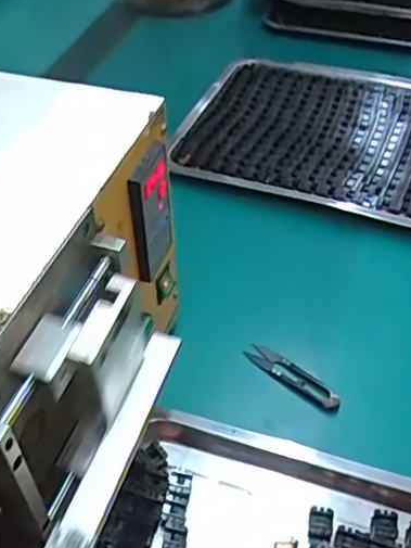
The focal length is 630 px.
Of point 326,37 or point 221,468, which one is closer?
point 221,468

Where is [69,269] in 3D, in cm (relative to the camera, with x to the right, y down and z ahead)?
(-8.1, -0.2, 36.9)

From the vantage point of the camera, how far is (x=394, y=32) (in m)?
0.96

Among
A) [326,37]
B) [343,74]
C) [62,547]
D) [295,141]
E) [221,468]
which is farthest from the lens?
[326,37]

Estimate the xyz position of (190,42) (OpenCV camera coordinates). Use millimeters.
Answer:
(-29, -407, 1142)

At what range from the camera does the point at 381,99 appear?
86.8 cm

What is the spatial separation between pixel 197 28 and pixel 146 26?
0.11 metres

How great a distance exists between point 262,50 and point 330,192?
0.44 m

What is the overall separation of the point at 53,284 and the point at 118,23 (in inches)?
38.22

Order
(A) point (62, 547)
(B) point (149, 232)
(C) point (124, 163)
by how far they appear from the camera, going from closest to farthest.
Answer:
(A) point (62, 547), (C) point (124, 163), (B) point (149, 232)

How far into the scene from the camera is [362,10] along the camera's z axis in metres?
0.95

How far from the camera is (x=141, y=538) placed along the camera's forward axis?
46.0 cm

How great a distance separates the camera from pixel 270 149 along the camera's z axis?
31.03 inches

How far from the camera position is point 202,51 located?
1142 millimetres

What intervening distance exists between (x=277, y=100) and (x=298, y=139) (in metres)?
0.10

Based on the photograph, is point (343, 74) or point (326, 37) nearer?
point (343, 74)

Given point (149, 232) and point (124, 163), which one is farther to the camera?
point (149, 232)

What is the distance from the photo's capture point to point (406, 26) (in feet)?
3.12

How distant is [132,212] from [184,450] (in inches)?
8.37

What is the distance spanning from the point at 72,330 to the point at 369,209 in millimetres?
454

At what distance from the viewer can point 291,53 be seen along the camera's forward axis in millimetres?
1051

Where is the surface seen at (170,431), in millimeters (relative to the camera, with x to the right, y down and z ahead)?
(-30, 134, 528)

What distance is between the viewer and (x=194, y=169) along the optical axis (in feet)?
2.53
